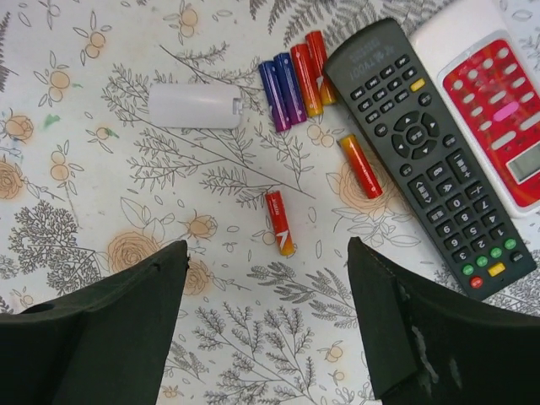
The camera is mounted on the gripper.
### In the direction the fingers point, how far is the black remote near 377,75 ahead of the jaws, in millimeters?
Approx. 92 millimetres

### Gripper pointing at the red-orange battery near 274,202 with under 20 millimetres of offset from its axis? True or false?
False

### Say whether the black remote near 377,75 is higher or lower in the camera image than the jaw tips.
Higher

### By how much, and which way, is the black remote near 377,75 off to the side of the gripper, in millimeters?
Right: 60 millimetres

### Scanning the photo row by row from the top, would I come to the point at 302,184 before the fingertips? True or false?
True

